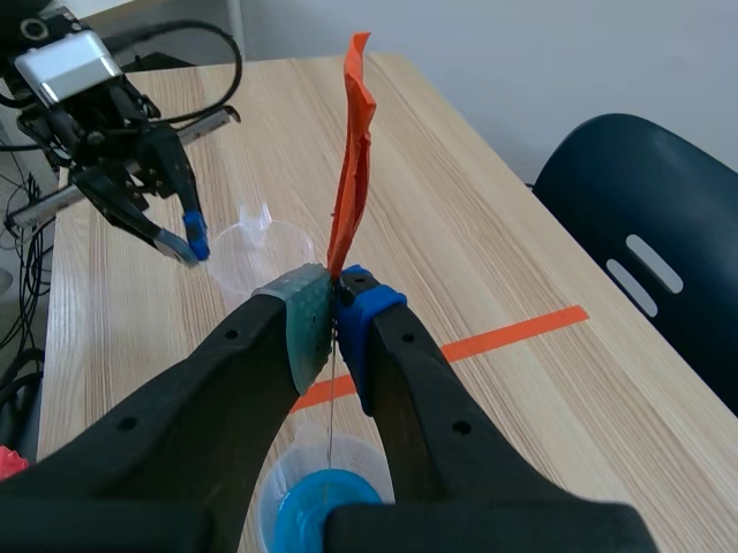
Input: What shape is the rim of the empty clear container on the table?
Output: Round, with a small spout
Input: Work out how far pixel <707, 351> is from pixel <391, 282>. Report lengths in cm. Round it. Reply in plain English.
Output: ~43 cm
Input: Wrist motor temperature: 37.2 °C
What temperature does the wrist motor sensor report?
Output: The wrist motor sensor reports 37.2 °C.
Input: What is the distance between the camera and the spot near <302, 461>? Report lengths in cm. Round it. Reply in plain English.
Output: 37 cm from the camera.
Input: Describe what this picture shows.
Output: A gripper holds a crumpled orange strip above a wooden table with two clear containers, one holding something blue, while another robot arm reaches in from the left.
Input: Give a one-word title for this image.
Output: Robotics
